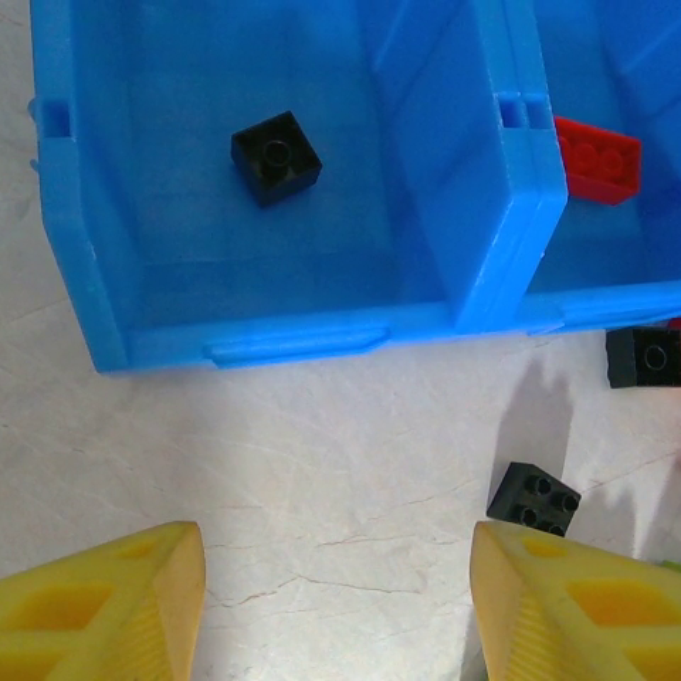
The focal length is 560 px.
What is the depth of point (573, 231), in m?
0.31
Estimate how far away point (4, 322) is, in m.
0.25
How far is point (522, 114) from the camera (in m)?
0.19
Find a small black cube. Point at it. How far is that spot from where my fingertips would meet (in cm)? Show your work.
Where the fingertips would meet: pixel (337, 553), depth ≈ 9.3 cm
Small black cube: pixel (278, 163), depth ≈ 25.8 cm
Ahead = object depth - fingertip depth = 25.8 - 9.3 = 16.5 cm
Right of the fingertips ≈ -2.6 cm
Down from the fingertips ≈ -11.8 cm
Total distance = √(ahead² + right² + down²) = √(16.5² + (-2.6)² + (-11.8)²) = 20.5 cm
